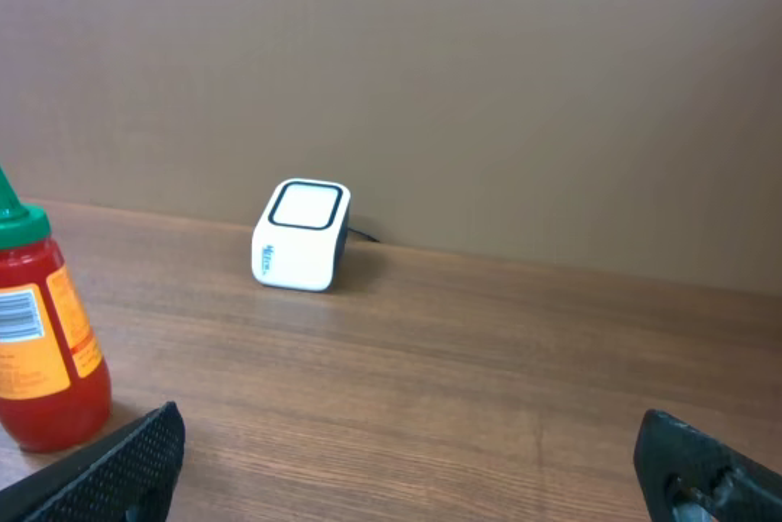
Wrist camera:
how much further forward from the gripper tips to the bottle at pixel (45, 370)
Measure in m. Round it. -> 0.15 m
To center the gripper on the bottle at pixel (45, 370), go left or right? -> left
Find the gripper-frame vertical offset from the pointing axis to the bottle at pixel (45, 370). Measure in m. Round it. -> down 0.10 m
